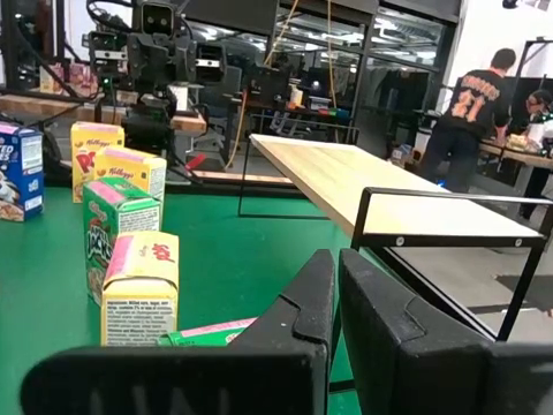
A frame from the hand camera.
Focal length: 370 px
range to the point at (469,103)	3.14 meters.
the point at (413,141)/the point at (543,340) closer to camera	The point at (543,340).
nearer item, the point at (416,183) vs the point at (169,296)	The point at (169,296).
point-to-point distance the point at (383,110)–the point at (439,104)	0.74 meters.
